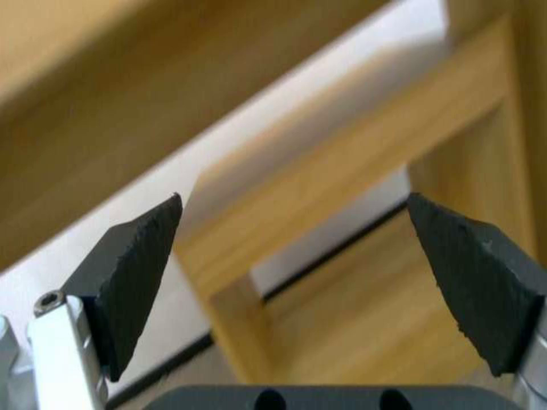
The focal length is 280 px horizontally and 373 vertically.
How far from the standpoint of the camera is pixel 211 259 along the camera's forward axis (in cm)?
38.4

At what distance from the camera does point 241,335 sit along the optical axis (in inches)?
18.83

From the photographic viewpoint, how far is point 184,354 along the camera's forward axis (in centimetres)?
92.1

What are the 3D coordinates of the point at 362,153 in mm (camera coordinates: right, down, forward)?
(123, -52, 389)

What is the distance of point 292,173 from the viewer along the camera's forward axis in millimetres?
379

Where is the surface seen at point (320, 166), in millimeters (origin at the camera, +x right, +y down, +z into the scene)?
(64, -38, 385)

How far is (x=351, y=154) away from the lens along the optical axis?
387 millimetres

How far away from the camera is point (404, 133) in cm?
38.6

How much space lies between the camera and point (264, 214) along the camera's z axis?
0.387 metres

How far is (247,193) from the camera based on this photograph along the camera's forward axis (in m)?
0.380

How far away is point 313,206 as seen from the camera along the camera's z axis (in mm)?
396
